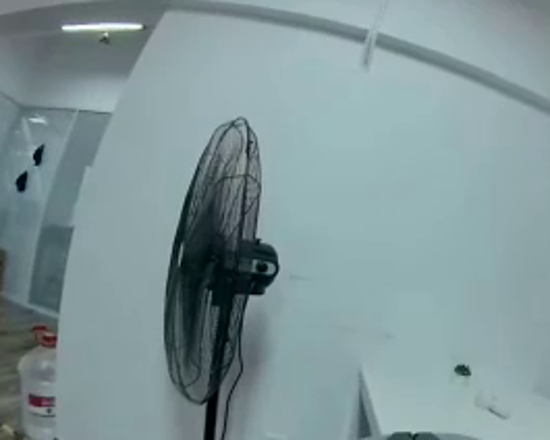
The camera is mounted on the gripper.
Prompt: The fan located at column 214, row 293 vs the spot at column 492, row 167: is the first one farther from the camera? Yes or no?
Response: no

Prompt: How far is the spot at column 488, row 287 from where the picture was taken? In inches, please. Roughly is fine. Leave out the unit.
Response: 39

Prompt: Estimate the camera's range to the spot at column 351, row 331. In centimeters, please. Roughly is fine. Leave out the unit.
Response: 106

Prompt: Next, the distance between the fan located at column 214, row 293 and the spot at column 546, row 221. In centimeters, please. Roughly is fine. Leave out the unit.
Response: 131

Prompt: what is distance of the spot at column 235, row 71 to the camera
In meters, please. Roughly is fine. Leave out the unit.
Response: 1.35

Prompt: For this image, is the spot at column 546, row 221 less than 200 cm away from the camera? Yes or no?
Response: yes

